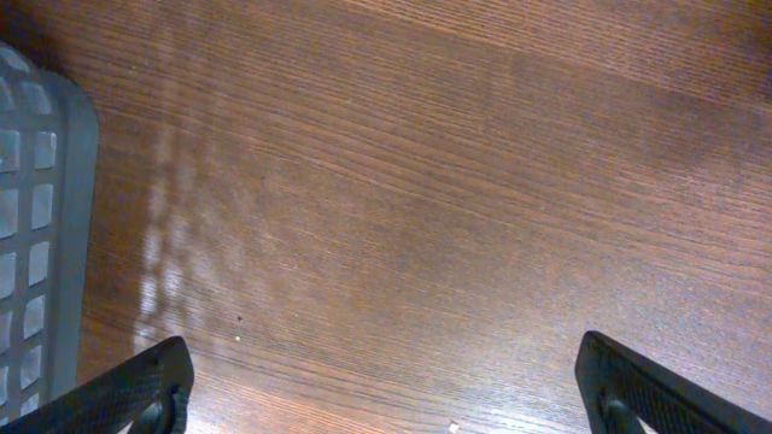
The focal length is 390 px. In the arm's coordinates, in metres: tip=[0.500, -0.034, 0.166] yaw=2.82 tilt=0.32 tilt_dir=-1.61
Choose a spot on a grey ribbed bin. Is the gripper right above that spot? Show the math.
Grey ribbed bin: pixel (50, 128)
Spot straight below the gripper: (409, 229)
Offset right in the picture: about -0.208 m
Offset up in the picture: about 0.064 m
Picture right, in the arm's axes = (cos(yaw), sin(yaw)) = (cos(2.82), sin(2.82)) = (-0.949, 0.316)
Picture up, in the arm's axes = (-sin(yaw), cos(yaw)) = (-0.316, -0.949)
Move = offset right * picture right + offset up * picture up = -0.208 * (-0.949, 0.316) + 0.064 * (-0.316, -0.949) = (0.177, -0.126) m
Target = tip + move = (0.500, -0.034) + (0.177, -0.126) = (0.677, -0.160) m
Length of the move = sqrt(0.177^2 + (-0.126)^2) = 0.217 m
Lined up (within 0.02 m)? 0.217 >= 0.02, so no
